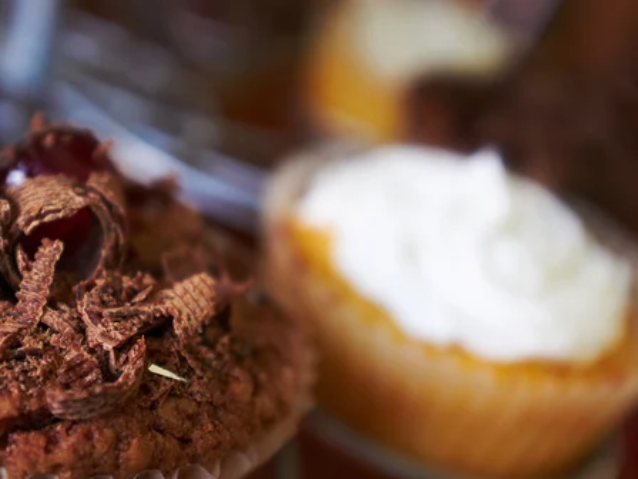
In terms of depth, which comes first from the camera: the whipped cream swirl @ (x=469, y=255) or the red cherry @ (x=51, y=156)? The red cherry
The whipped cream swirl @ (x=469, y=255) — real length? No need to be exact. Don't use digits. Five centimetres
